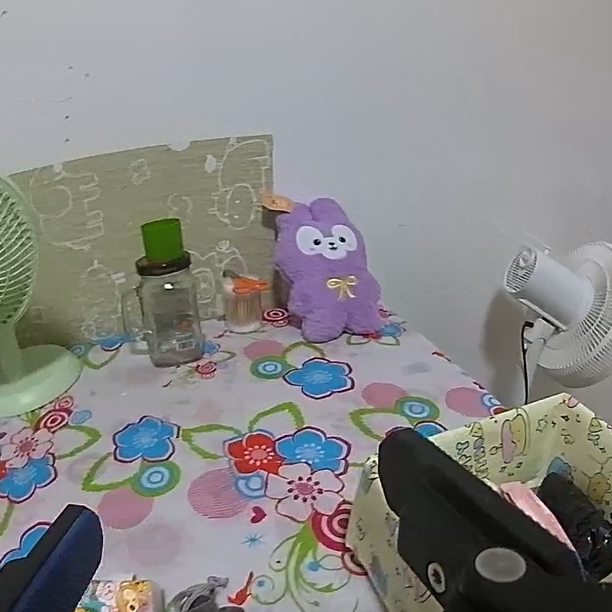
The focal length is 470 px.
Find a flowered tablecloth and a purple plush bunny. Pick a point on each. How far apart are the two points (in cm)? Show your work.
Flowered tablecloth: at (211, 439), depth ≈ 47.3 cm
Purple plush bunny: at (329, 272), depth ≈ 63.8 cm
Difference in the image plane ≈ 24.8 cm
Depth difference = 63.8 - 47.3 = 16.5 cm
Total distance = √(difference in the image plane² + depth difference²) = √(24.8² + 16.5²) = 29.8 cm
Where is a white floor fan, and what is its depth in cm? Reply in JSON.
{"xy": [579, 313], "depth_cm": 72.8}
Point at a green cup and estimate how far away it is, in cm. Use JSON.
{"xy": [163, 241], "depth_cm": 54.6}
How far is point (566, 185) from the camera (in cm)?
82.8
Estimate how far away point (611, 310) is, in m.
0.66
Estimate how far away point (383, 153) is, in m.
0.70
